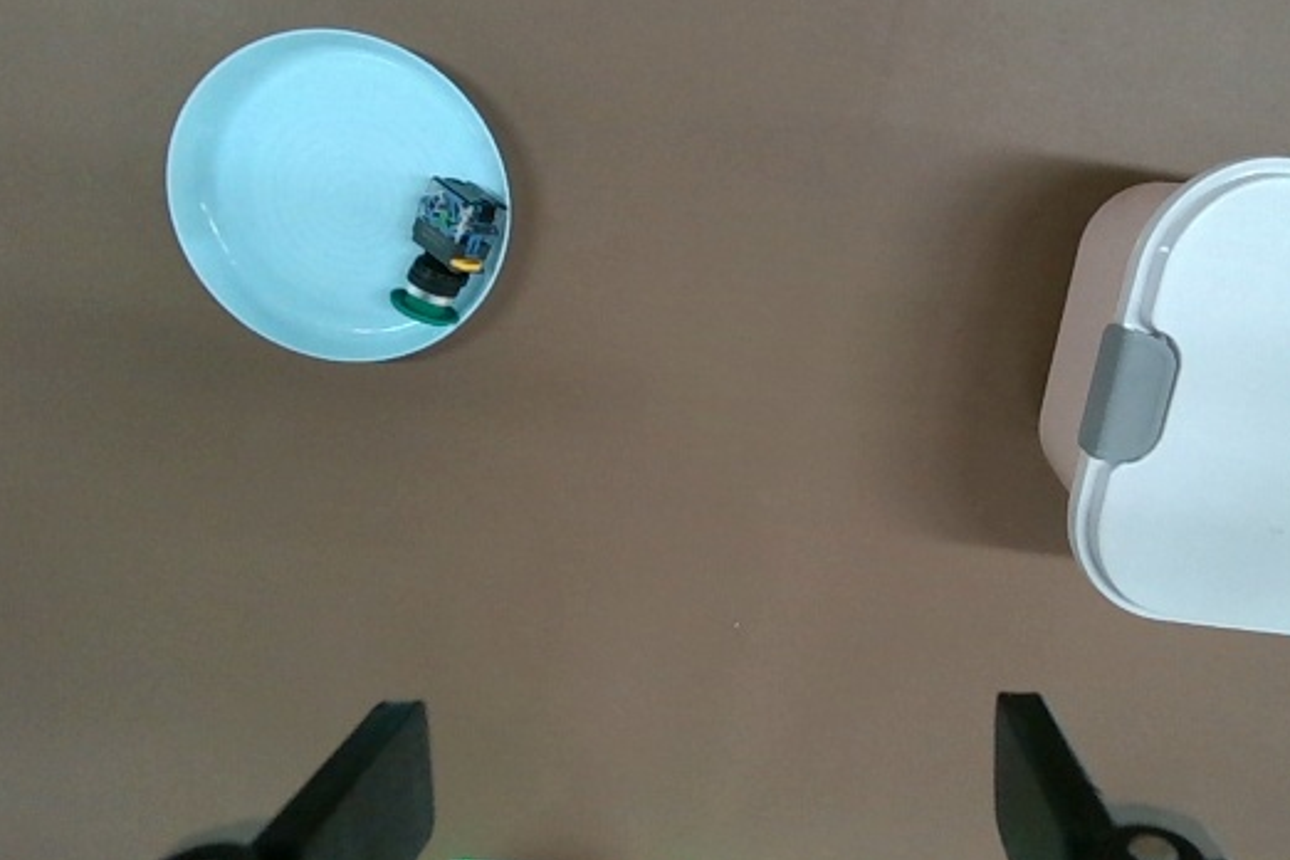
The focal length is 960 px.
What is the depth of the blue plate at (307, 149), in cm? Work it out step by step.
Actual span: about 18.5 cm
Edges: (260, 334), (405, 50)
Apparent span = sqrt((405 - 260)^2 + (334 - 50)^2) = 319 px
Distance from the camera = focal length * actual span / apparent span = 960 * 18.5 / 319 = 55.7 cm
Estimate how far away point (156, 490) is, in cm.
58.8
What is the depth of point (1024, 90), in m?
0.56
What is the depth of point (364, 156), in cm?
54.3
